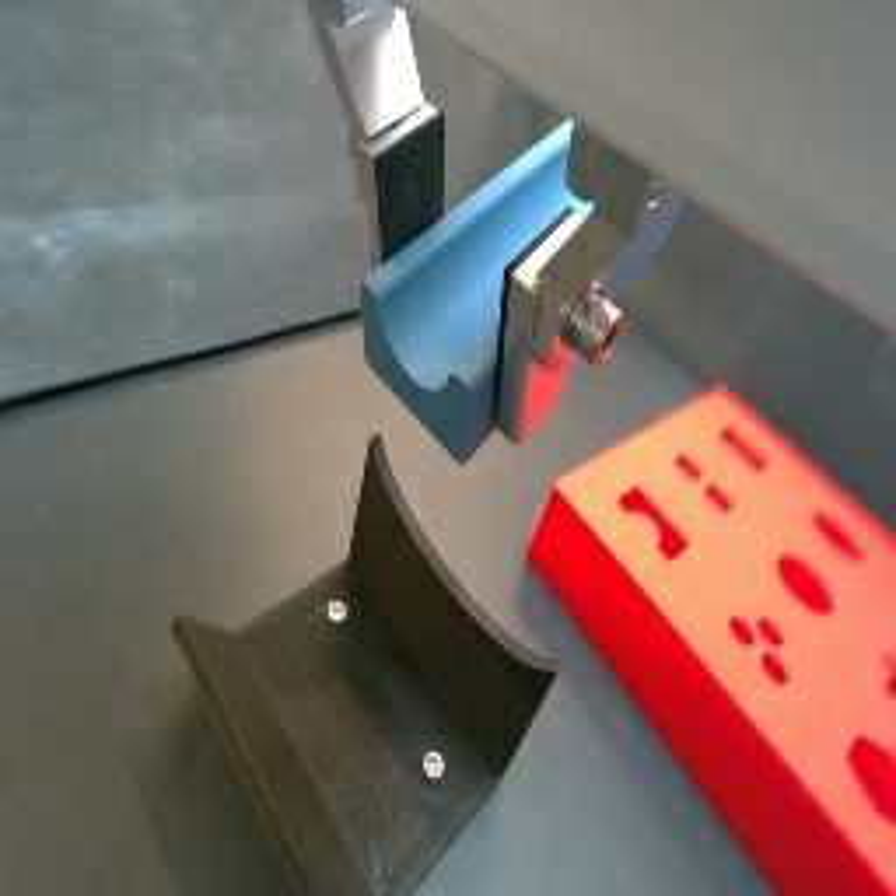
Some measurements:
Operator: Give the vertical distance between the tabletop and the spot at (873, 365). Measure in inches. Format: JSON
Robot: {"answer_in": 3.6}
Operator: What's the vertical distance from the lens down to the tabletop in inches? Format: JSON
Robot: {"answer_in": 9.7}
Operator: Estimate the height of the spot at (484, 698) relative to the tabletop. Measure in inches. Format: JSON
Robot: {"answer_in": 1.3}
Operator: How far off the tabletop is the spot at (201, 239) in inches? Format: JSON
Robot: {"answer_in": 1.8}
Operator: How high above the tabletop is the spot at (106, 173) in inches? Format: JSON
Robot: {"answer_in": 2.9}
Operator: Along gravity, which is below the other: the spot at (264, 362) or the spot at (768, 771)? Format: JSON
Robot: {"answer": "spot at (264, 362)"}
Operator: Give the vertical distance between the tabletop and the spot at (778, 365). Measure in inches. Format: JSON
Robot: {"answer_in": 2.1}
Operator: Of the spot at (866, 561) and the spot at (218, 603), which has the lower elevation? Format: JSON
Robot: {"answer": "spot at (218, 603)"}
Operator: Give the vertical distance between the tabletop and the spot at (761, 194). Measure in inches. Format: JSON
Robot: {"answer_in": 9.2}
